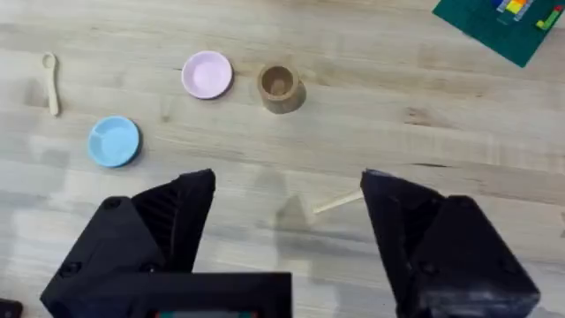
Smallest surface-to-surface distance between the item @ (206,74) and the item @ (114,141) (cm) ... 9.3
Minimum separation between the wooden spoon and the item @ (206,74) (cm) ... 20.3
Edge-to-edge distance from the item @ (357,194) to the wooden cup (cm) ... 14.1
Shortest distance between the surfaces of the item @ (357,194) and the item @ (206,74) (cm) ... 22.3
